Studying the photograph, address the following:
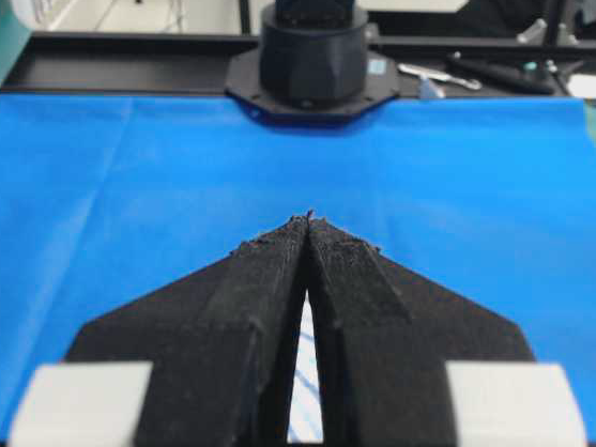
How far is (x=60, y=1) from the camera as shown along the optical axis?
2.669 meters

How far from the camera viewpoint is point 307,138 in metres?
0.725

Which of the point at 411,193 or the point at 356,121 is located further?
the point at 356,121

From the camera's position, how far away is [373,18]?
5.155ft

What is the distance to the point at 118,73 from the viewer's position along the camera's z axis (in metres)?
0.863

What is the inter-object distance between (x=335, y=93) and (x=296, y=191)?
0.160 meters

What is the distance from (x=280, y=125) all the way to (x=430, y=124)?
166 millimetres

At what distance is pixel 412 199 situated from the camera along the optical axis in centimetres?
64.2

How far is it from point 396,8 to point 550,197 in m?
0.940

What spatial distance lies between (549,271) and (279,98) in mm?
347

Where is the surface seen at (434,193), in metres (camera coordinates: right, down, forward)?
(0.131, -0.029, 0.651)

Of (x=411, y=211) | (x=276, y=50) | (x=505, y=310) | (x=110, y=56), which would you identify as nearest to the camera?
(x=505, y=310)

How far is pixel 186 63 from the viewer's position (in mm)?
889

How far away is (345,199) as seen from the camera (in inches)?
25.18

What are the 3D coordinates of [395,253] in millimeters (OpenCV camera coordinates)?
(82, 26, 576)

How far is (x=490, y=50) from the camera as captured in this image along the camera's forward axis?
0.924m

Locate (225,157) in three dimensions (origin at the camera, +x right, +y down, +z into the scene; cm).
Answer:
(-7.4, -6.7, 69.5)

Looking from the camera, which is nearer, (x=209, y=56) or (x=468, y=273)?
(x=468, y=273)

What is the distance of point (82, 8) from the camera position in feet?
9.182

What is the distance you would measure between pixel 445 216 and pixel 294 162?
0.537 feet

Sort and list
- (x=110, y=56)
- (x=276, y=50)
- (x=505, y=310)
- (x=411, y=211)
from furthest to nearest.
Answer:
(x=110, y=56), (x=276, y=50), (x=411, y=211), (x=505, y=310)

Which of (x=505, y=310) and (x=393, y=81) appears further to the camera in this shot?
(x=393, y=81)

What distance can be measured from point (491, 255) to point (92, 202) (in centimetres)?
36.3
